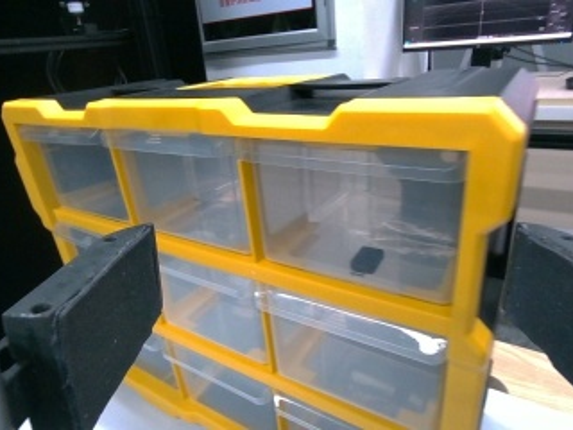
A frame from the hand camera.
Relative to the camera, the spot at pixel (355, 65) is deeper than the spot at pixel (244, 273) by 1.07 meters.
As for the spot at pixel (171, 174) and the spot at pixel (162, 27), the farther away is the spot at pixel (162, 27).
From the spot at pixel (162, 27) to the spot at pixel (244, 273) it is 1.41 meters.
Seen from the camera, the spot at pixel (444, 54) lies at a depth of 1.89 meters.
